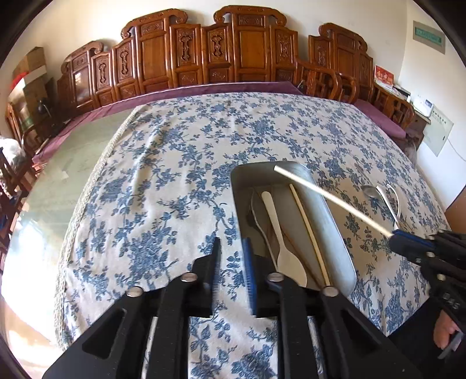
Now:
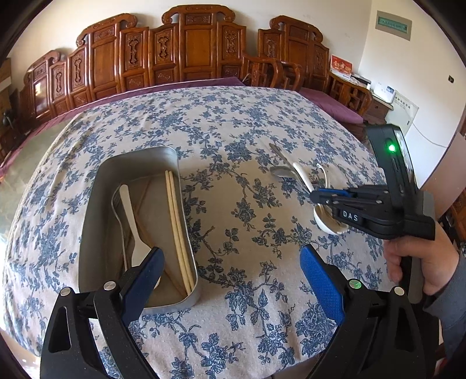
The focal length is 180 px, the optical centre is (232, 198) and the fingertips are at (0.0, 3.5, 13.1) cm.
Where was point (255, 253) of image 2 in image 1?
[363, 257]
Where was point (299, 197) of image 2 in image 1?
[382, 214]
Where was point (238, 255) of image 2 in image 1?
[354, 259]
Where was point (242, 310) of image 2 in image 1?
[358, 300]
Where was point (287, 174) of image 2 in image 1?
[372, 193]
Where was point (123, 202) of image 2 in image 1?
[268, 210]
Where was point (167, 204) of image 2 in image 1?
[301, 215]
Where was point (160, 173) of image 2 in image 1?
[280, 184]
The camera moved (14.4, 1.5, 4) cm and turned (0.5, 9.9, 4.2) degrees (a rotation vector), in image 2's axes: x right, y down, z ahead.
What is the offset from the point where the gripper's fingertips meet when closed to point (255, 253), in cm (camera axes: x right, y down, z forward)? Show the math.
Match in image 1: (363, 257)
Lens distortion: too large to triangulate
Depth by eye ~ 20.8 cm
Right of the camera ~ 2.8 cm
Down from the camera ~ 6.6 cm
Offset = (right, down, depth) - fingertips = (2.8, 6.6, 20.8) - (0.0, 3.5, 13.1) = (2.8, 3.1, 7.7) cm
Between the fingers? no
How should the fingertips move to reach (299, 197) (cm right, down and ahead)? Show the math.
Match in image 1: (382, 214)
Lens distortion: too large to triangulate
Depth by eye ~ 27.1 cm
Right of the camera ~ 10.5 cm
Down from the camera ~ -0.1 cm
Offset = (right, down, depth) - fingertips = (10.5, -0.1, 27.1) - (0.0, 3.5, 13.1) = (10.5, -3.6, 14.0) cm
Between the fingers? no
